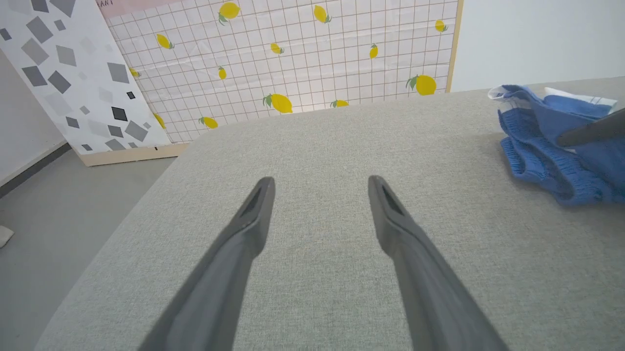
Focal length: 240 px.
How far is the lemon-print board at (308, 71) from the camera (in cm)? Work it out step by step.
Real size ≈ 127.6 cm
Edges: (130, 71), (449, 71)
Apparent size = 449 - 130 = 319 px
Depth = focal length * real size / apparent size = 240 * 127.6 / 319 = 96.0 cm
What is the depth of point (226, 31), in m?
0.86
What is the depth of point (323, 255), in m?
0.23
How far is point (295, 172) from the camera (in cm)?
32.5
